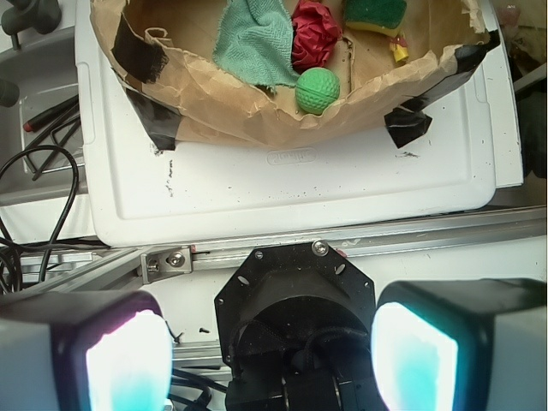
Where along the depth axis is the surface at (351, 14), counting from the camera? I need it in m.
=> 0.241 metres
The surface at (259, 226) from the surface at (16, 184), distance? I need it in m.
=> 0.278 metres
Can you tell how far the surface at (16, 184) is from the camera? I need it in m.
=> 0.297 metres
